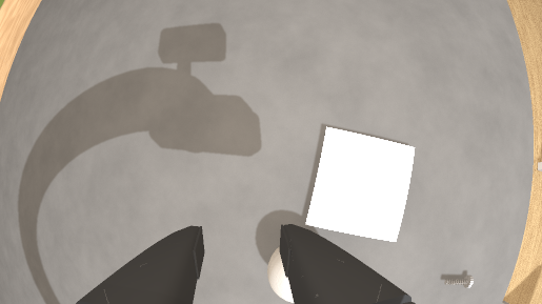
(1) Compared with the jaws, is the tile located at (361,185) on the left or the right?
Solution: Right.
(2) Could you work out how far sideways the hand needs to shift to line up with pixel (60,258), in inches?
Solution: 11.4 inches to the left.
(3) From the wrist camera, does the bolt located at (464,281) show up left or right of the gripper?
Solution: Right.
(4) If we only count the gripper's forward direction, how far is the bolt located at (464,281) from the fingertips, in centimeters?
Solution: Around 1.4 centimeters.
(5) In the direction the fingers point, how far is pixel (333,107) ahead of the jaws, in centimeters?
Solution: Around 12.0 centimeters.
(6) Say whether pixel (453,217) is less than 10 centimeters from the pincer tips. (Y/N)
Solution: N.
